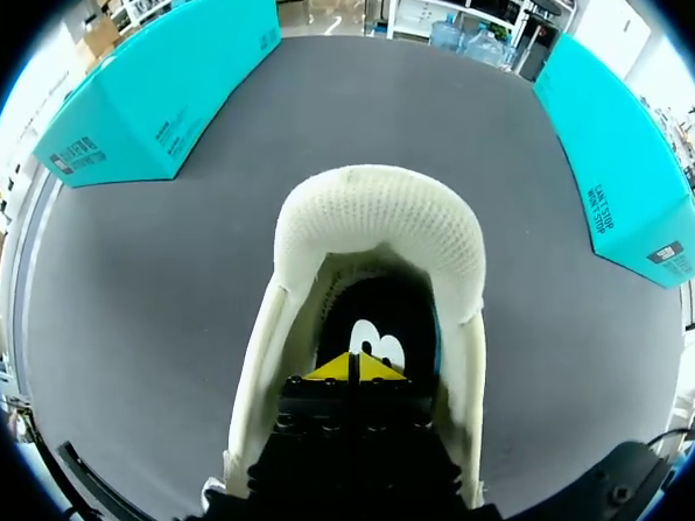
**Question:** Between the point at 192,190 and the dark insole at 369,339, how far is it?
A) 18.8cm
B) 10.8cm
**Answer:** A) 18.8cm

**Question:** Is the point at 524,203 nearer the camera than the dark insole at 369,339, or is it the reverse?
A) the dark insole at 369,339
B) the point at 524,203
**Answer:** A) the dark insole at 369,339

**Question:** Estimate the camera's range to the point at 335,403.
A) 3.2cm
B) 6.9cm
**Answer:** B) 6.9cm

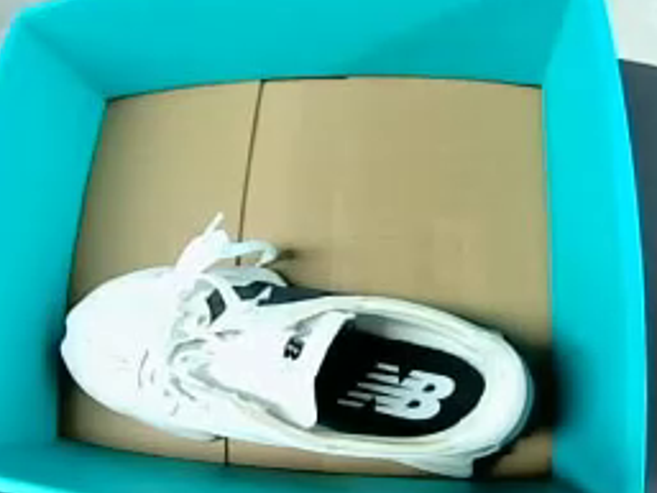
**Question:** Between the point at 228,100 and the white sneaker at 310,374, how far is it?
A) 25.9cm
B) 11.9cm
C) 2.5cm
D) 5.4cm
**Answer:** A) 25.9cm

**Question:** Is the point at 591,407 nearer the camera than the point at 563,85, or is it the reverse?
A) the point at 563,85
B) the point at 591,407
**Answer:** B) the point at 591,407

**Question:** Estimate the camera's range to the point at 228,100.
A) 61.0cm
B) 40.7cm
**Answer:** B) 40.7cm

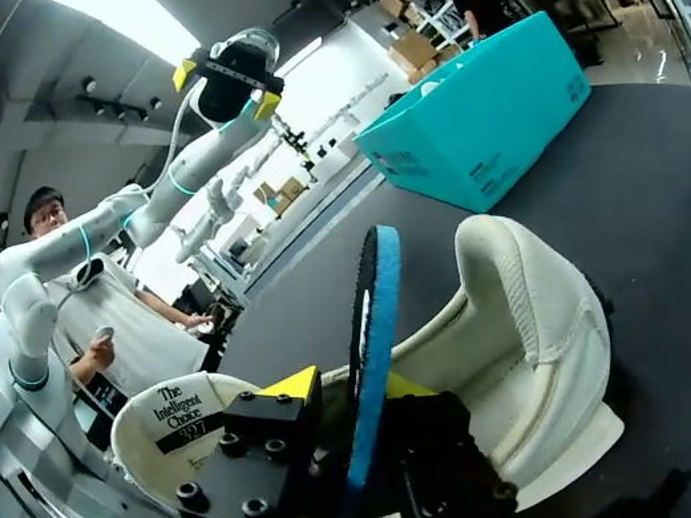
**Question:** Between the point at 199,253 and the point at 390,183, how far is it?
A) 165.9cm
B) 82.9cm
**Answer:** A) 165.9cm

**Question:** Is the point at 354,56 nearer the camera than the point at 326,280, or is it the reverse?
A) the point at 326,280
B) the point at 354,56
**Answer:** A) the point at 326,280

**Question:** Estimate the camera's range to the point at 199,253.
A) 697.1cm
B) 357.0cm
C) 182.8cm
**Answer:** C) 182.8cm

